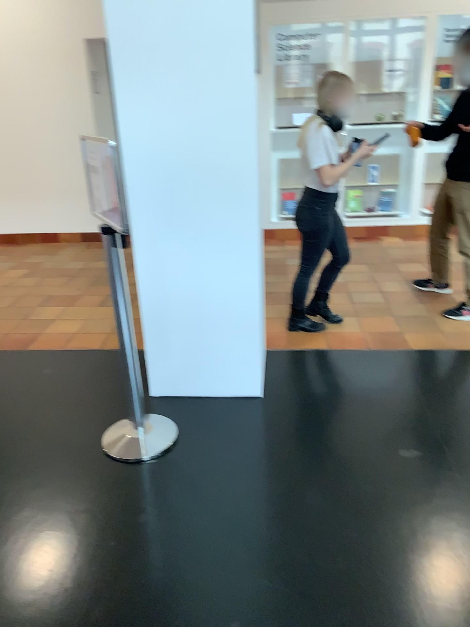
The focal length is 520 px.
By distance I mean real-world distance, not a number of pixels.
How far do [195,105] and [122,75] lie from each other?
34cm

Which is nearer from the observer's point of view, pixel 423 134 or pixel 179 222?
pixel 179 222

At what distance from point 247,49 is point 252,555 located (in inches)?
77.6

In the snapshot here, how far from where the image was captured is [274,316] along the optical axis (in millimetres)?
3826

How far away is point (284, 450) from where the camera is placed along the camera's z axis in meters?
2.36

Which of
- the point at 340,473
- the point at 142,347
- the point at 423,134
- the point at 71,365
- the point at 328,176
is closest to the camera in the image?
the point at 340,473

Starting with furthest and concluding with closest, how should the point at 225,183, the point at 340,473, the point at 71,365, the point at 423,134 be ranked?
the point at 423,134
the point at 71,365
the point at 225,183
the point at 340,473

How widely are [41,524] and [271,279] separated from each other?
301cm

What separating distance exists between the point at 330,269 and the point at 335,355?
0.55 metres

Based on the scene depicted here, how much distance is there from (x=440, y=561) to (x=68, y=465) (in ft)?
5.10

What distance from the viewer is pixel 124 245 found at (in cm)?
215

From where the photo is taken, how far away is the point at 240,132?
2.27 meters

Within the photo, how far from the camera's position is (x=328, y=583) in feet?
5.61

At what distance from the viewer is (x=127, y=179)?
238 cm

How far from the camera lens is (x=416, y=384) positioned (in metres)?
2.86

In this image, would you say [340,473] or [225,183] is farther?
[225,183]

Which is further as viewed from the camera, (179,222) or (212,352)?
(212,352)

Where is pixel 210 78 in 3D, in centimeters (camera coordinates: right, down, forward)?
(-10, -97, 220)

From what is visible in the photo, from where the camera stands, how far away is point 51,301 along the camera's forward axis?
4.31 m

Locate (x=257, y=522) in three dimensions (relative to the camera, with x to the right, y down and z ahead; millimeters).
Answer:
(87, 813, 1965)

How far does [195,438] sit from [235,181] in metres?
1.22

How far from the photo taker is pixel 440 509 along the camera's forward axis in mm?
2000

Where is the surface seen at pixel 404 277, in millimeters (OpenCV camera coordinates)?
(1474, -259, 4508)
